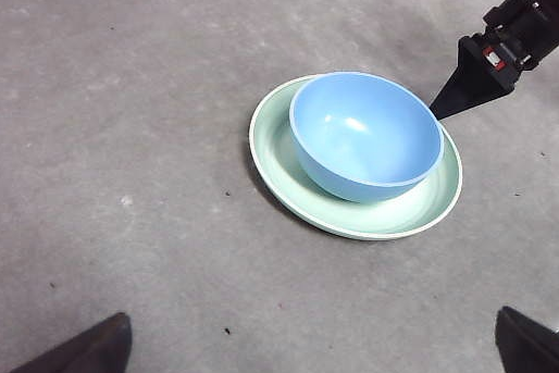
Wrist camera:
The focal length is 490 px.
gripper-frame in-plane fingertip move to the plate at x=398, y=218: Right 7.1 cm, down 9.1 cm.
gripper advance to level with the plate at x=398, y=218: 29.6 cm.
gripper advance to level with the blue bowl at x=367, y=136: 36.6 cm.
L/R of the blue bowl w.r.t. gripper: Right.
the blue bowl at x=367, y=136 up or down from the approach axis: Down.
